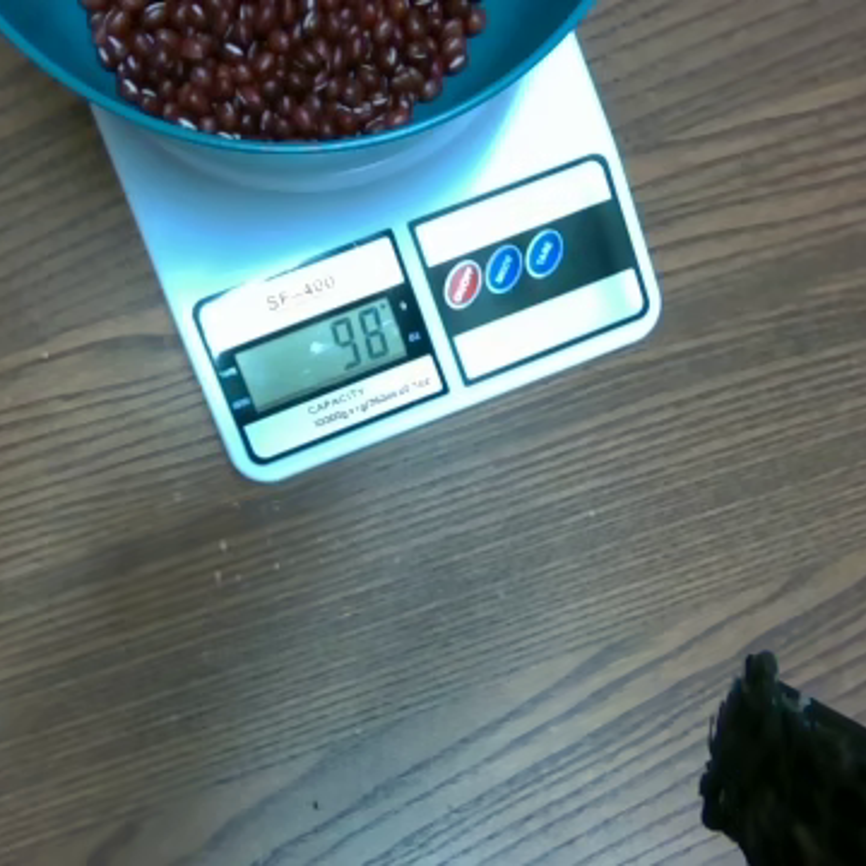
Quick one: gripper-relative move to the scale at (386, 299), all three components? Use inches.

Move the gripper 0.4 in right, 0.0 in up and 6.9 in forward.

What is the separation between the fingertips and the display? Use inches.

Approximately 6.6 in.

